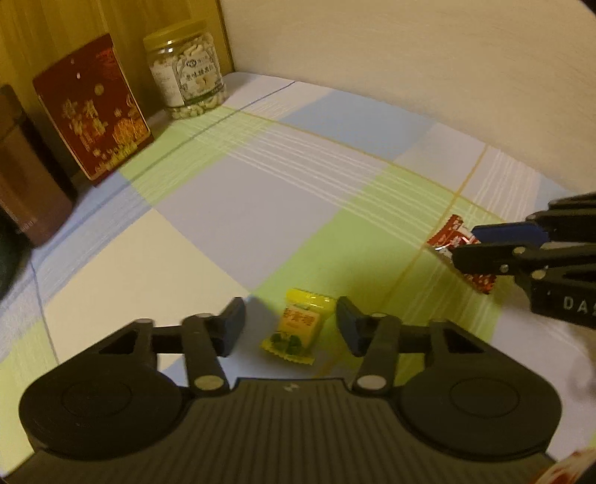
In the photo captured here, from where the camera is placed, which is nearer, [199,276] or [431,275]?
[431,275]

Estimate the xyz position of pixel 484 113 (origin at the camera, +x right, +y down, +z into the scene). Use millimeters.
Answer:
(223, -140, 237)

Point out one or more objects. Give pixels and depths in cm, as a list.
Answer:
- checked cloth [231,209]: 23.3 cm
- small yellow wrapped candy [296,328]: 15.4 cm

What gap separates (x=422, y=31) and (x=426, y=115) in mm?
110

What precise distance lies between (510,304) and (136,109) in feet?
1.417

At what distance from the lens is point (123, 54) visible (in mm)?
292

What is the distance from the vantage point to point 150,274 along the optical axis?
0.202 m

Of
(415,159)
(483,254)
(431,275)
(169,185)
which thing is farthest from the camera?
(169,185)

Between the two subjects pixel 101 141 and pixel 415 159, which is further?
pixel 101 141

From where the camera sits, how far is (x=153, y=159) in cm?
30.5

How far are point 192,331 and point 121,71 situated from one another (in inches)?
12.86

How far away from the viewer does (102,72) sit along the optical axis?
0.224 m

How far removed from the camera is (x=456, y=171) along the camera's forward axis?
0.229 metres

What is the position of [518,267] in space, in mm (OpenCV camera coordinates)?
(118, 16, 107)

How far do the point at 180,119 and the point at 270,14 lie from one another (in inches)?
8.58

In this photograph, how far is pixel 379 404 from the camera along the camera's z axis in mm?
52

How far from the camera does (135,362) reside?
62 mm

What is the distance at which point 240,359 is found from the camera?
6.12 inches
